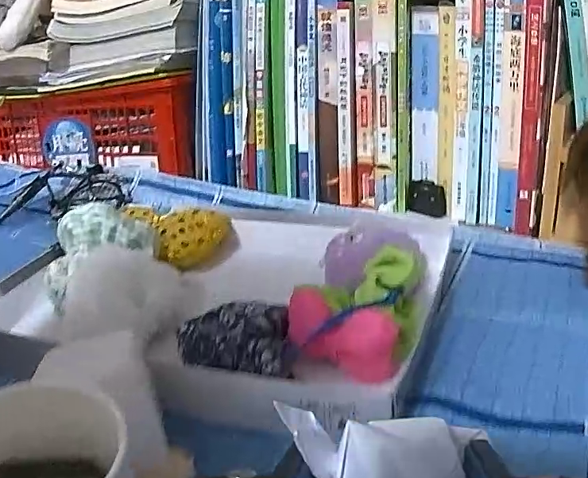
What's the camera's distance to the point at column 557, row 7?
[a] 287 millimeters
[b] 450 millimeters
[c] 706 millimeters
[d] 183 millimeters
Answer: b
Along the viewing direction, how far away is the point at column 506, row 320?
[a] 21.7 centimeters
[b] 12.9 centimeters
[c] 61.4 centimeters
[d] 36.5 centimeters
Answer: d
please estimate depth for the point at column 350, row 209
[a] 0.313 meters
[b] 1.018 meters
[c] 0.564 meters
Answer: c
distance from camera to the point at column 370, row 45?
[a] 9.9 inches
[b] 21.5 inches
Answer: b
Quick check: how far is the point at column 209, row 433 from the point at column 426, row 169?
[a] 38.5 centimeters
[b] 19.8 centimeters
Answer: a
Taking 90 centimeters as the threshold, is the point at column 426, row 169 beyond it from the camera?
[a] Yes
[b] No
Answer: b
